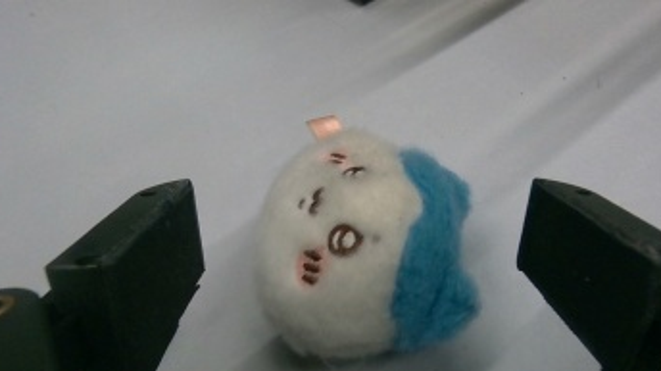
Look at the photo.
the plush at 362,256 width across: 50 mm
